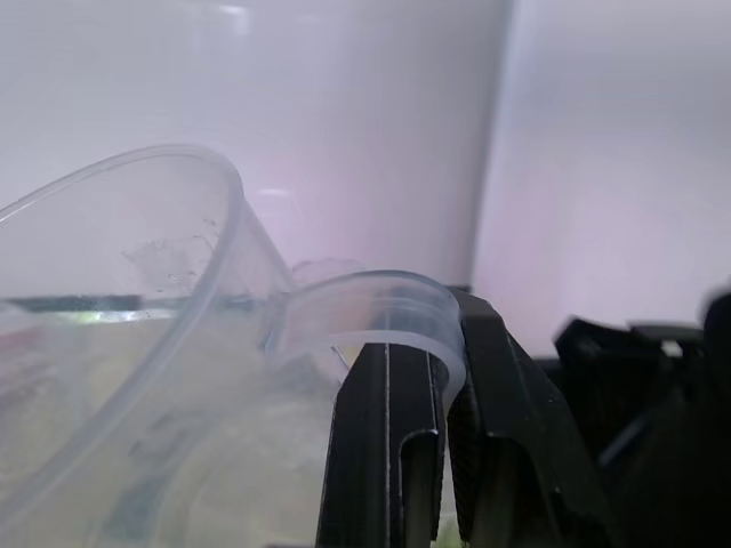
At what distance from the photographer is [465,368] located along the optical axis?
0.237 feet

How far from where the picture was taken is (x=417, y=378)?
6.6cm

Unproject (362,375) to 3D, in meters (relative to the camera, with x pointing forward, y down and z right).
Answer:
(0.064, 0.014, 0.000)

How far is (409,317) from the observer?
0.243 feet

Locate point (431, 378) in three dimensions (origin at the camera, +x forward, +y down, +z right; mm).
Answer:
(68, 16, 11)

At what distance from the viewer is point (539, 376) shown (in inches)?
2.62

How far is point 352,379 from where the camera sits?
0.211 ft

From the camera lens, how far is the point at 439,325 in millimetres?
76

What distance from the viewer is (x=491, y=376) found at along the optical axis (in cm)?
7.0

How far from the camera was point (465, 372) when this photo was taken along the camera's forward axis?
7.2 cm

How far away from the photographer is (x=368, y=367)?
6.5 centimetres
